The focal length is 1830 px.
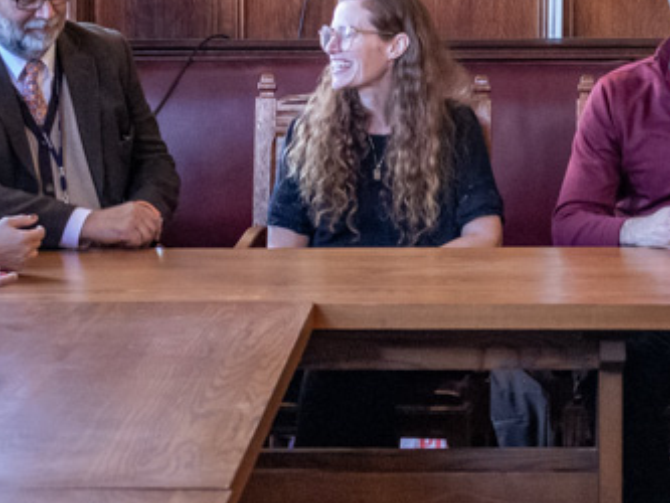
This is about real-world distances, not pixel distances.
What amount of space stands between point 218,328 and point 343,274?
48cm

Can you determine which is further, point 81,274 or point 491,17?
point 491,17

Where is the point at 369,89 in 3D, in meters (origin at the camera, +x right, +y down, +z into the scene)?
(0.07, -0.33, 3.72)

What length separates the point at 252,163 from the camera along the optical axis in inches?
203

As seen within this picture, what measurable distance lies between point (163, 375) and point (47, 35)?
5.62ft

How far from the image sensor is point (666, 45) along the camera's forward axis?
3851 mm

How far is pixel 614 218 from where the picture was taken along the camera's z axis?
3.69 metres

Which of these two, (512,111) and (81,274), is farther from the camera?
(512,111)

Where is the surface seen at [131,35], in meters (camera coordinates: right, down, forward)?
(-0.61, -0.65, 5.60)

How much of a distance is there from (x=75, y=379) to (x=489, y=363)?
35.0 inches

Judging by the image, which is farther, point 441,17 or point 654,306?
point 441,17

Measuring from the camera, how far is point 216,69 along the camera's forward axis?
519cm

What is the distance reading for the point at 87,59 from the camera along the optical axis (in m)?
4.09

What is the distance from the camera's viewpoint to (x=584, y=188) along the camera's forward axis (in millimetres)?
3808

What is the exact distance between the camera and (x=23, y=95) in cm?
401

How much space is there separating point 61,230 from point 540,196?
5.37ft

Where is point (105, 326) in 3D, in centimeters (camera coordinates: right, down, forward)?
(-33, 11, 277)

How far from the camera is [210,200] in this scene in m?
5.13

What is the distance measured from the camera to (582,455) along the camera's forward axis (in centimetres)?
309

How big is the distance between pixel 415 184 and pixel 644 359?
23.6 inches

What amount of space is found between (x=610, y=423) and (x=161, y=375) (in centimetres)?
90
